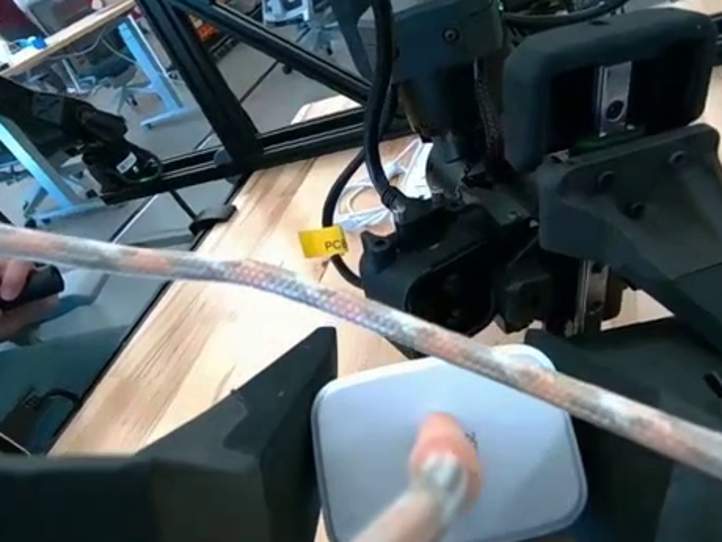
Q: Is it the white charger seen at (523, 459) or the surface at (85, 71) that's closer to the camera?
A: the white charger seen at (523, 459)
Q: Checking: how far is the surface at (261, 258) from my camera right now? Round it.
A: approximately 49 cm
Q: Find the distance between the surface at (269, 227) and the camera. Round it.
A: approximately 53 cm
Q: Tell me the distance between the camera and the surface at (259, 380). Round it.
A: approximately 8 cm
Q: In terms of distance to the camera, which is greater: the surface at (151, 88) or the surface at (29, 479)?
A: the surface at (151, 88)
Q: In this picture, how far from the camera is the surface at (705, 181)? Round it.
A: approximately 15 cm
